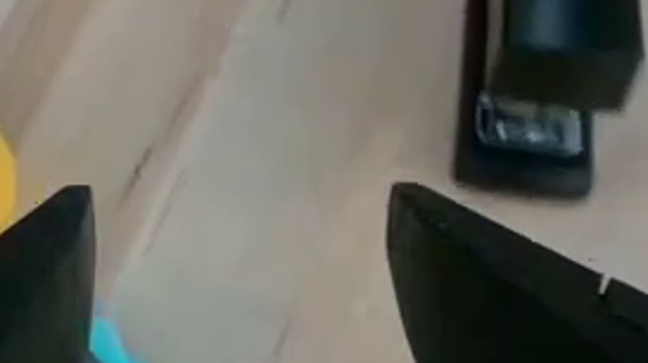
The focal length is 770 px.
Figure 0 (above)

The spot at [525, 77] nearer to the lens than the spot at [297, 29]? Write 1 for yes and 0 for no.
1
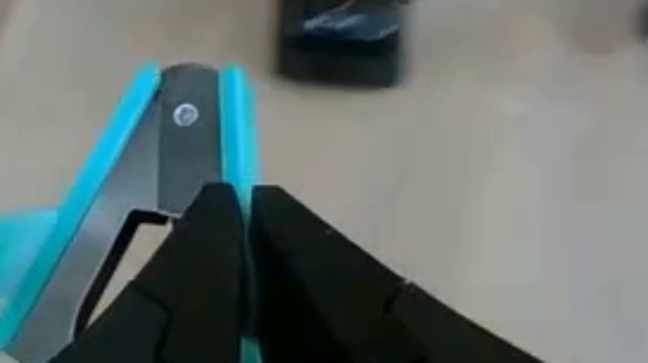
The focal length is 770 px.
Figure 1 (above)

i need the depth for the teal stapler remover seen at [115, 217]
The image puts the teal stapler remover seen at [115, 217] at a depth of 10.1 cm.
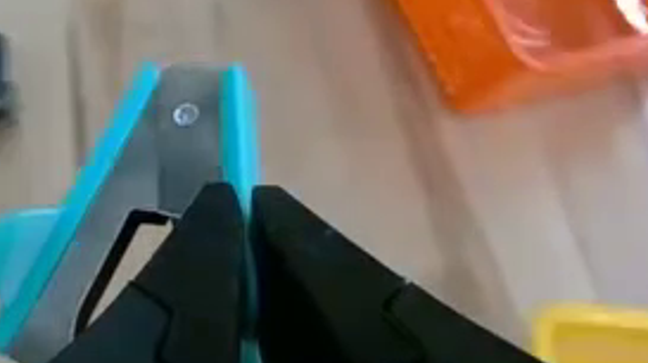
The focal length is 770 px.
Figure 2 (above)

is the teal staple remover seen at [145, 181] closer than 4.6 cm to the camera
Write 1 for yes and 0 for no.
0
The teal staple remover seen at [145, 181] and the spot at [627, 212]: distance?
Straight-line distance, the teal staple remover seen at [145, 181] to the spot at [627, 212]: 24.8 cm.
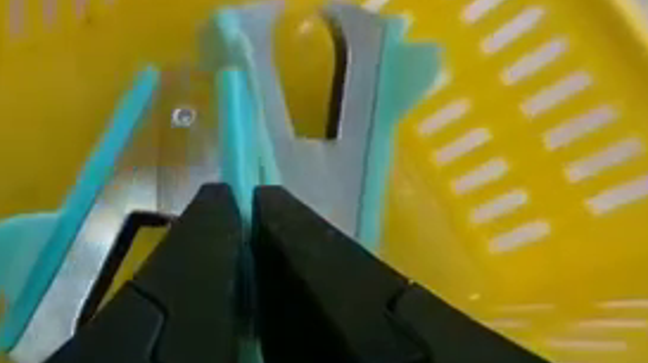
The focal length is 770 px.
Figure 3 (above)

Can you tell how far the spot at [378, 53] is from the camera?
In this image, the depth of the spot at [378, 53] is roughly 15.6 cm.
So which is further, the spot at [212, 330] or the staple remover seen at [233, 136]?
Seen from the camera, of the spot at [212, 330] and the staple remover seen at [233, 136] the further one is the staple remover seen at [233, 136].
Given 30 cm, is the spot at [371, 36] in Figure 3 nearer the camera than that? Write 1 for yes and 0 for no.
1
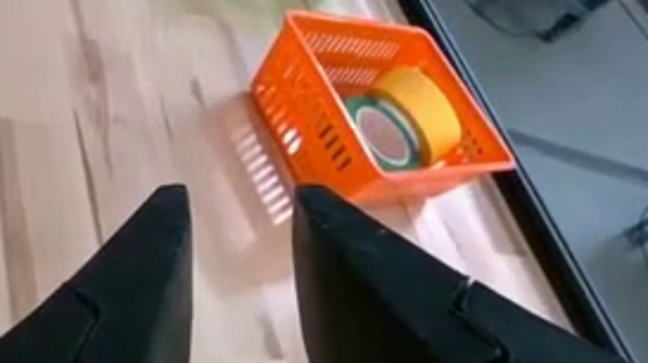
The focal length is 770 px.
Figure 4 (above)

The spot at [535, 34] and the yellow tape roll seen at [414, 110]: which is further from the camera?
Measured from the camera, the farther of the spot at [535, 34] and the yellow tape roll seen at [414, 110] is the spot at [535, 34].
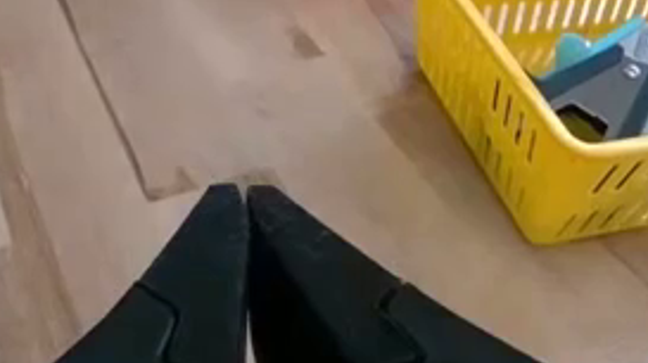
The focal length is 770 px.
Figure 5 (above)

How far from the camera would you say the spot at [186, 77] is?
The camera is separated from the spot at [186, 77] by 28.4 cm.
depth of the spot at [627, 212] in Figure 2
Along the camera's viewing axis, the spot at [627, 212] in Figure 2 is 31.6 cm out.
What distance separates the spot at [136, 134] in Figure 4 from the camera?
The estimated depth of the spot at [136, 134] in Figure 4 from the camera is 37.8 cm.
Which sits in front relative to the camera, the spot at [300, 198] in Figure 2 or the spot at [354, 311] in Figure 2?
From the camera's viewpoint, the closer of the spot at [300, 198] in Figure 2 and the spot at [354, 311] in Figure 2 is the spot at [354, 311] in Figure 2.
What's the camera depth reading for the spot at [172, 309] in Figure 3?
The range from the camera to the spot at [172, 309] in Figure 3 is 7.0 cm.
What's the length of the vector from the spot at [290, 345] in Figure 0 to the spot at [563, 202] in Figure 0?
The distance separating the spot at [290, 345] in Figure 0 and the spot at [563, 202] in Figure 0 is roughly 7.6 cm.
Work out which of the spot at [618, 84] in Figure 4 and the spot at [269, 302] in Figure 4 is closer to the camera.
Between the spot at [618, 84] in Figure 4 and the spot at [269, 302] in Figure 4, the lens is nearest to the spot at [269, 302] in Figure 4.
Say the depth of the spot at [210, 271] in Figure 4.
The camera is separated from the spot at [210, 271] in Figure 4 by 36.1 cm.
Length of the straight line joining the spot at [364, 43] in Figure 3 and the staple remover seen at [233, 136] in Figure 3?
Going straight from the spot at [364, 43] in Figure 3 to the staple remover seen at [233, 136] in Figure 3 covers 4.5 cm.
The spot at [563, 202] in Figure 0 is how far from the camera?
The spot at [563, 202] in Figure 0 is at a depth of 20.6 cm.
